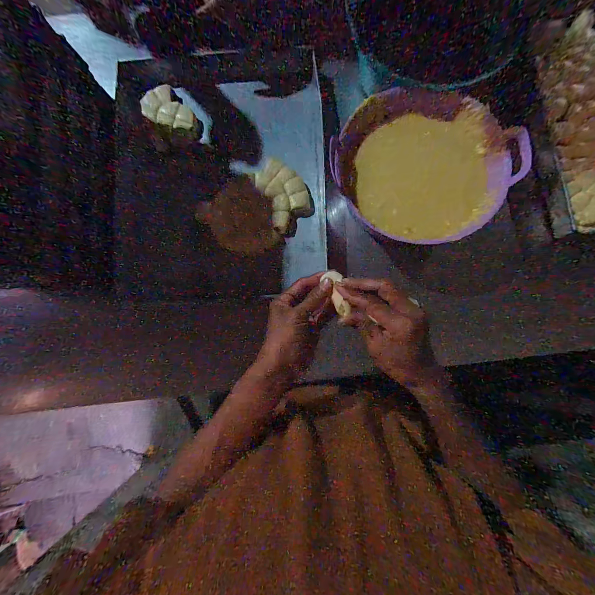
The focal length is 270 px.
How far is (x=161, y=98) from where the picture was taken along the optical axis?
57.1cm

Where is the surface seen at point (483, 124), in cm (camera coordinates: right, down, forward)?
(32.3, -30.1, 47.2)

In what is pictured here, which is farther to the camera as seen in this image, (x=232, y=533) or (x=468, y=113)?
(x=468, y=113)

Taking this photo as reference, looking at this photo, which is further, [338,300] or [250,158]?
[250,158]

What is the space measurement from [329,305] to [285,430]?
15.7cm

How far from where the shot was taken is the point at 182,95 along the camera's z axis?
585 mm

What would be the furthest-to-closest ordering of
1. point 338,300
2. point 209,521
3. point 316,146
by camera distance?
point 316,146 > point 338,300 > point 209,521

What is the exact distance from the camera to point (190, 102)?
1.926 ft

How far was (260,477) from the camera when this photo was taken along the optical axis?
0.963 ft

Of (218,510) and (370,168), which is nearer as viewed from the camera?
(218,510)

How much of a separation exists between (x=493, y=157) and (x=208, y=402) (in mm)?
599

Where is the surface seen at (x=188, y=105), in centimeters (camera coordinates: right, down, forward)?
(-23.5, -41.2, 58.4)

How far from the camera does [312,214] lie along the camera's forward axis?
0.571m

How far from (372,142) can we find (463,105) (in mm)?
159

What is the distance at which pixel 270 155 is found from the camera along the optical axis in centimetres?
57.4

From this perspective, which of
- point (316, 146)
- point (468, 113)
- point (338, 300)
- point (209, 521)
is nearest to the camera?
point (209, 521)

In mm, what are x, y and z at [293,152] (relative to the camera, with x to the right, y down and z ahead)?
(-9, -308, 576)

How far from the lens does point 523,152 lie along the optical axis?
43.7 centimetres

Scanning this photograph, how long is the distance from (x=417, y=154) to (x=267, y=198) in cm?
30.6

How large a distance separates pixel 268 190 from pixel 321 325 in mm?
338

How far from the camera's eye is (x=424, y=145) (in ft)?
1.709

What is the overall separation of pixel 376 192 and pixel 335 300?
13.40 inches

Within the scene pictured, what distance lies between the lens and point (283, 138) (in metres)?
0.588
